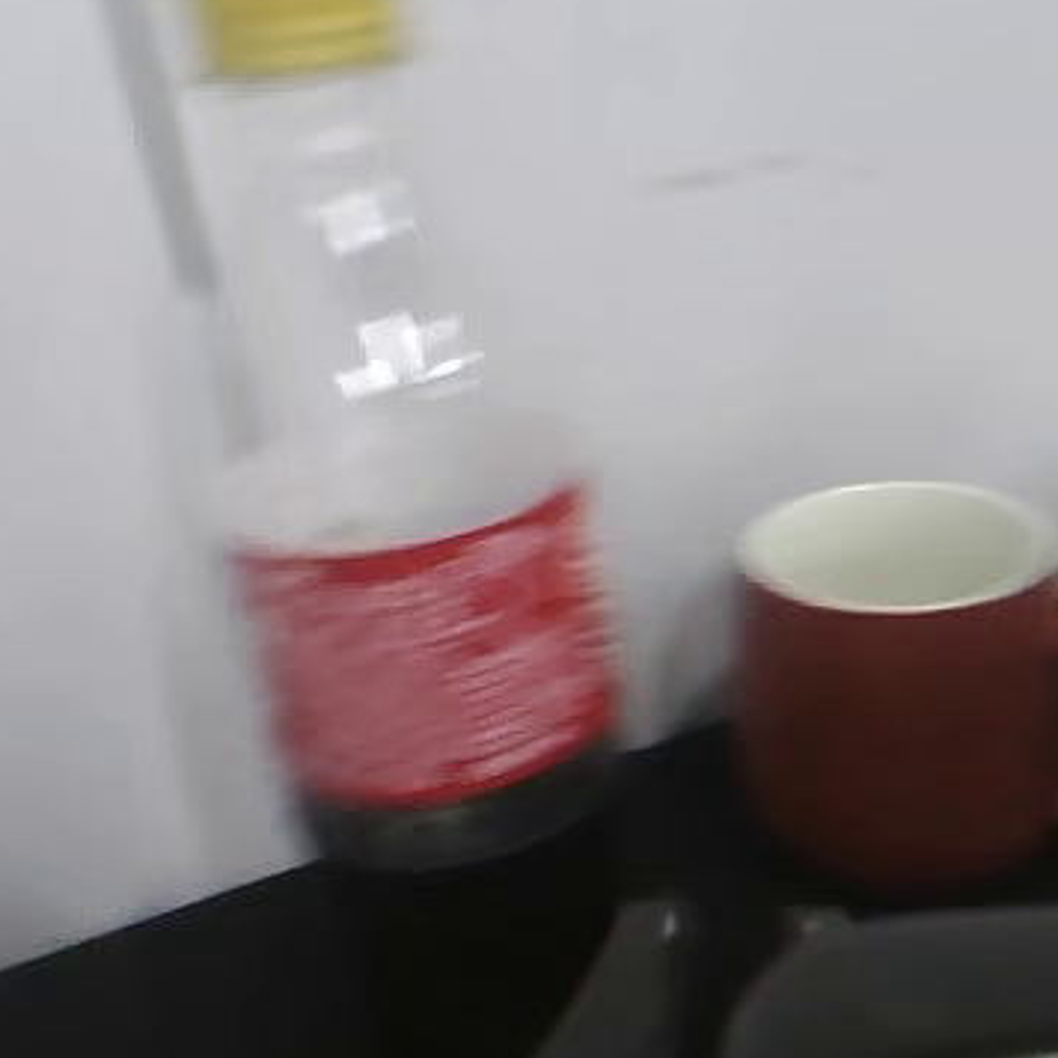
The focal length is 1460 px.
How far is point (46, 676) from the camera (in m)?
0.360
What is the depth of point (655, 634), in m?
0.445
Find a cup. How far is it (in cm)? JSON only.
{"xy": [913, 637], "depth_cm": 35.1}
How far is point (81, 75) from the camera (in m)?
0.317
